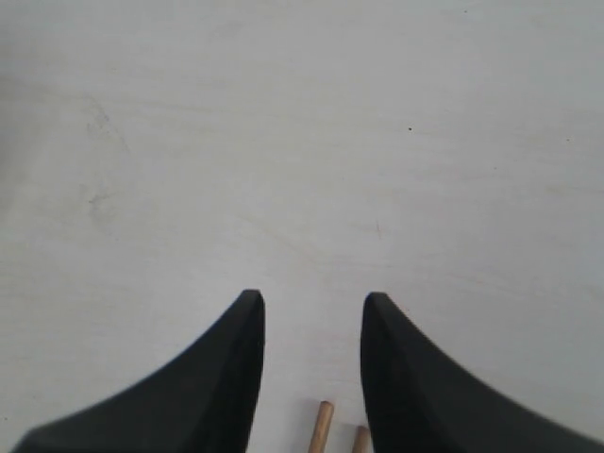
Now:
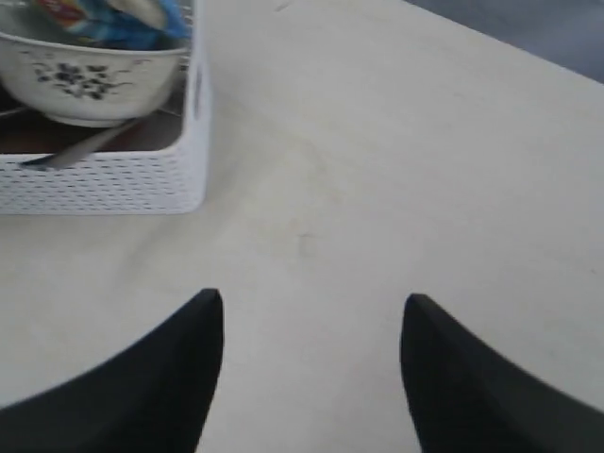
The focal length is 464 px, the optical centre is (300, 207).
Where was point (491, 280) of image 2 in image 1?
[301, 181]
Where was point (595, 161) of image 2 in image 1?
[389, 14]
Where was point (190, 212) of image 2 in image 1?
out of view
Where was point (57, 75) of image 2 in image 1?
out of view
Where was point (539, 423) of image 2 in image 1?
on the gripper
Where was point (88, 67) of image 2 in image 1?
out of view
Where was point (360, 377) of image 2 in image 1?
[181, 333]
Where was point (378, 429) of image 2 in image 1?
hidden
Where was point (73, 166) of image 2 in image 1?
out of view
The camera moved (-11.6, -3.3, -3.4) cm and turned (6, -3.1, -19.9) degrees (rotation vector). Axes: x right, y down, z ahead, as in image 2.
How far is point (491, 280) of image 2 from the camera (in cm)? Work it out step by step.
In image 1: (301, 181)
Lens distortion: small
Without the rotation = (301, 181) rotated by (-6, 3.1, 19.9) degrees = (326, 235)
Parallax in x = 326 - 491 = -165 px
Pixels from centre = 326 - 300 = 26 px
Depth = (focal length · move right - pixels from centre · move ahead) / parallax = (464 · (-11.6) - 26 · (-3.4)) / (-165) = (-5382.4 - (-88.4)) / (-165) = -5294 / (-165) = 32.1 cm
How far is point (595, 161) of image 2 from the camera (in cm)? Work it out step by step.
In image 1: (389, 14)
Lens distortion: small
Without the rotation = (389, 14) rotated by (-6, 3.1, 19.9) degrees = (463, 110)
Parallax in x = 463 - 595 = -132 px
Pixels from centre = 463 - 300 = 163 px
Depth = (focal length · move right - pixels from centre · move ahead) / parallax = (464 · (-11.6) - 163 · (-3.4)) / (-132) = (-5382.4 - (-554.2)) / (-132) = -4828.2 / (-132) = 36.6 cm
